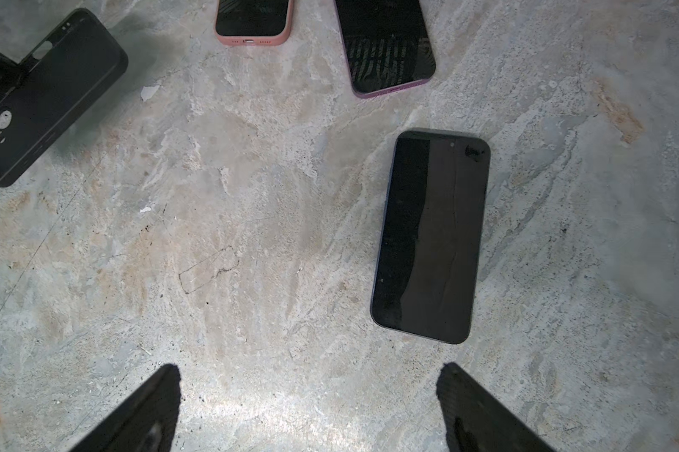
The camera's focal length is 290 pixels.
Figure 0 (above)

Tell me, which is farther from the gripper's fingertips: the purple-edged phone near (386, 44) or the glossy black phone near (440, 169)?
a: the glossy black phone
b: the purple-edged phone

b

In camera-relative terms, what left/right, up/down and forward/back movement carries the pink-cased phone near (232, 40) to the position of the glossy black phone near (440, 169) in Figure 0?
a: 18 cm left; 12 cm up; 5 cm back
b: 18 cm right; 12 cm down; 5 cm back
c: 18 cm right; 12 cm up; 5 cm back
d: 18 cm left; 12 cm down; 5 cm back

b

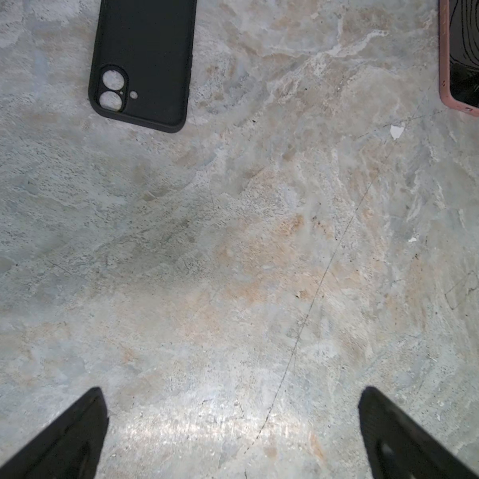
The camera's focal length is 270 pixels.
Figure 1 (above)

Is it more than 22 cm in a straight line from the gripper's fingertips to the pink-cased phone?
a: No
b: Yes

b

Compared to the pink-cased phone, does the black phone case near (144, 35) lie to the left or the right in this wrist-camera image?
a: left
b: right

a

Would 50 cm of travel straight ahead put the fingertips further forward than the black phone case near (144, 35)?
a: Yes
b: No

a

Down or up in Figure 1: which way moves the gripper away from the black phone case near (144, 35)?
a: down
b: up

a

